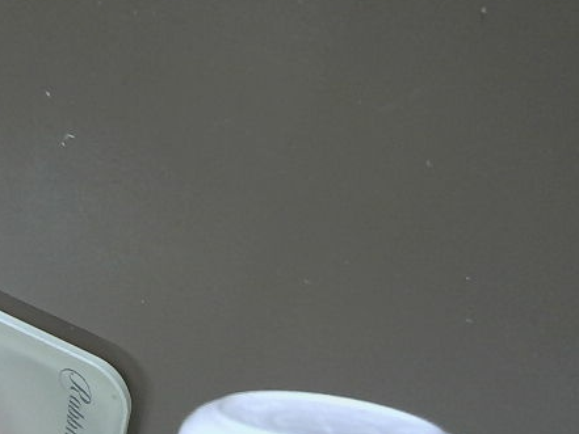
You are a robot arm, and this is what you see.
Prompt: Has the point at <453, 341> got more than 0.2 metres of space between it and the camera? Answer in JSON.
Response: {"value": true}

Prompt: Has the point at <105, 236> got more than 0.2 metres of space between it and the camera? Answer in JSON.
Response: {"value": true}

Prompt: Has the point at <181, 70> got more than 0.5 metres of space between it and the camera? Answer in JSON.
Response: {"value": false}

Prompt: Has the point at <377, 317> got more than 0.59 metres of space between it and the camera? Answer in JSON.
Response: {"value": false}

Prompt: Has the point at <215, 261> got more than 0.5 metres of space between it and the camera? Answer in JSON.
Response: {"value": false}

